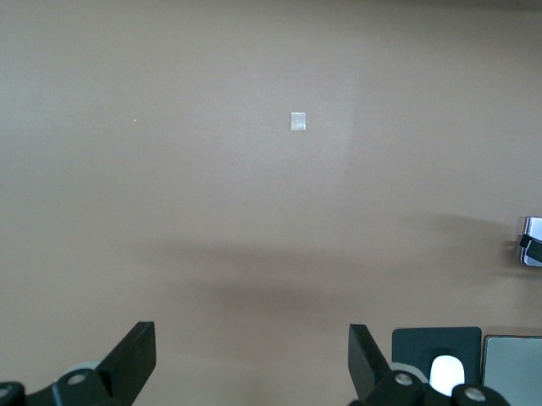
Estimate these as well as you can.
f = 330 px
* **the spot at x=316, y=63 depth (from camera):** 0.542 metres.
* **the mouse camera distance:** 0.574 metres.
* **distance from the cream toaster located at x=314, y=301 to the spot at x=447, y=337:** Not found.
